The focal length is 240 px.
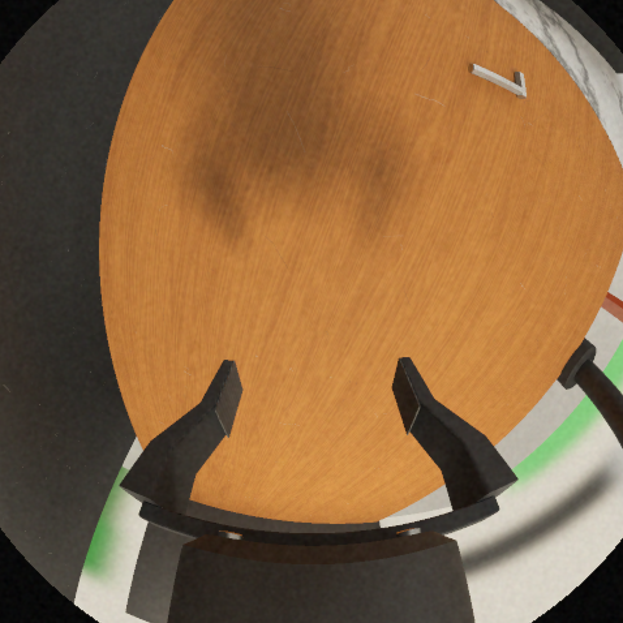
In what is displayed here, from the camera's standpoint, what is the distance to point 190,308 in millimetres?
177

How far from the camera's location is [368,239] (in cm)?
15.2

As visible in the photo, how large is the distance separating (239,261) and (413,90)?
0.168 m

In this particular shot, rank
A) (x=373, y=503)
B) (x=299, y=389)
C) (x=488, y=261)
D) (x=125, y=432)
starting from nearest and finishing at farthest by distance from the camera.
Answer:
(x=488, y=261) < (x=299, y=389) < (x=373, y=503) < (x=125, y=432)

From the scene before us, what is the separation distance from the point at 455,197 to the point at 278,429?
0.277 meters

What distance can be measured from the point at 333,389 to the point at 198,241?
16.8 centimetres

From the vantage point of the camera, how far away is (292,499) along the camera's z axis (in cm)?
38.5

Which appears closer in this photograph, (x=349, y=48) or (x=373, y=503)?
(x=349, y=48)

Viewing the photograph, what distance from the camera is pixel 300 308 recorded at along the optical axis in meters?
0.177

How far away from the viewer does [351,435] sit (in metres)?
0.259

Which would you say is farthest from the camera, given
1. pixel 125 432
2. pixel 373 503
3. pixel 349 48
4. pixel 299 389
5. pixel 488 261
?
pixel 125 432

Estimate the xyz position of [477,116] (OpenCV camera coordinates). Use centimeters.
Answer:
(11.8, -13.6, 10.3)

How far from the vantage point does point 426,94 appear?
0.330 feet

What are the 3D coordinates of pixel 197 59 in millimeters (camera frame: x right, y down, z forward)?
(-79, -167, 86)

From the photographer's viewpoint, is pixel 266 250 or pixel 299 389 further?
pixel 299 389

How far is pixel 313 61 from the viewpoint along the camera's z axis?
0.306 ft

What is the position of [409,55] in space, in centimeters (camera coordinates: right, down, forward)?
(6.5, -16.7, 8.6)

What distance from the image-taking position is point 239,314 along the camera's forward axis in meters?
0.179

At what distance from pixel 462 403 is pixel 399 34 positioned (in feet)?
1.181

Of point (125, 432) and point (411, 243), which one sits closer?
point (411, 243)

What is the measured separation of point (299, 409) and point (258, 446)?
0.098m

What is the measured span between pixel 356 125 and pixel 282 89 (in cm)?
5.3

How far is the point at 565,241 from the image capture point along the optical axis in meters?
0.142
